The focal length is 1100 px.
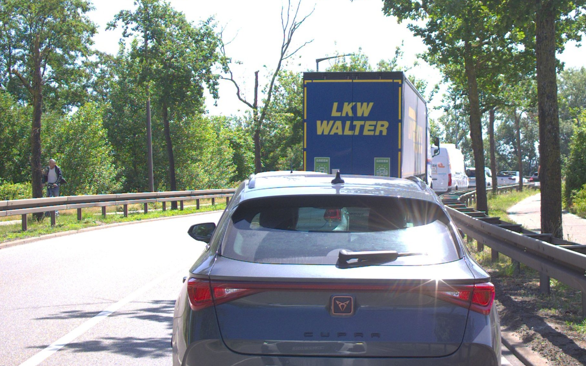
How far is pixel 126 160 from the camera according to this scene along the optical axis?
53103 millimetres

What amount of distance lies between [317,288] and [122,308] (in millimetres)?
7034

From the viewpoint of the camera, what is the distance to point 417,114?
96.9 feet

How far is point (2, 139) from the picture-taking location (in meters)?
52.6

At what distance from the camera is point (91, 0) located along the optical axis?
6376cm

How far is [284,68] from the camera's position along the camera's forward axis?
50.9 metres

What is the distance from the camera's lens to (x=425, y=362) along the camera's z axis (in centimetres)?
483

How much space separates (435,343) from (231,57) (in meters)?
35.8

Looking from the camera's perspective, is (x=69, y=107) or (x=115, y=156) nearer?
(x=115, y=156)

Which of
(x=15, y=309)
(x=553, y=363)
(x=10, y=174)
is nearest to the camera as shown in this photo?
(x=553, y=363)

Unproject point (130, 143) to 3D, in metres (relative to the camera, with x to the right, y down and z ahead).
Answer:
(-7.67, -1.89, 52.06)

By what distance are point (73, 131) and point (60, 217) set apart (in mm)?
20843

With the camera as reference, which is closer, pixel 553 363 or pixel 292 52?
pixel 553 363

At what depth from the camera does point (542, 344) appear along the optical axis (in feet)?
29.3

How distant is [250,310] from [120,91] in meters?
60.7

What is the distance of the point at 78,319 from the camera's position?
34.9 feet

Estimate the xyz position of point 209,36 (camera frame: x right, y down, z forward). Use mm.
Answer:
(-2996, -5259, 39661)

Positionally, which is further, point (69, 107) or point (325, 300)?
point (69, 107)

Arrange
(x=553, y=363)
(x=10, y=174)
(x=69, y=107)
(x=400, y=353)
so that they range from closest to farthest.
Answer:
(x=400, y=353), (x=553, y=363), (x=10, y=174), (x=69, y=107)

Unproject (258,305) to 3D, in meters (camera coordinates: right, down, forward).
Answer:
(-0.16, 0.55, 5.00)

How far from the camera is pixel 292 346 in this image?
4.85 meters

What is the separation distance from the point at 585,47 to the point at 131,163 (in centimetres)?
2874

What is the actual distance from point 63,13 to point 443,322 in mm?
62689
